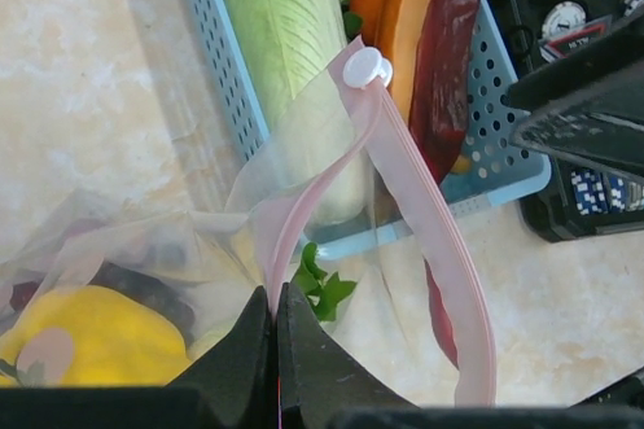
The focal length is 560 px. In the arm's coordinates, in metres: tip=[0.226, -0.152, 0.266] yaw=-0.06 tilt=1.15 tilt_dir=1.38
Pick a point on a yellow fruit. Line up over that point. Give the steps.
Yellow fruit: pixel (141, 335)
Where the gripper would land: (167, 343)
Gap right in the image ≈ -0.025 m
Gap up in the image ≈ -0.002 m
Image right, in the arm's axes = (cos(yaw), sin(yaw)) = (cos(-0.06), sin(-0.06)) = (0.998, -0.060)
Image up, in the arm's axes = (-sin(yaw), cos(yaw)) = (0.060, 0.998)
Move = gap right × image right + gap up × image up = -0.025 × (0.998, -0.060) + (-0.002) × (0.060, 0.998) = (-0.025, 0.000) m
New position = tip + move = (0.226, -0.152) + (-0.025, 0.000) = (0.201, -0.152) m
Distance to move = √((-0.025)² + 0.000²) = 0.025 m
Lined up already (within 0.02 m)? 0.025 ≥ 0.02, so no
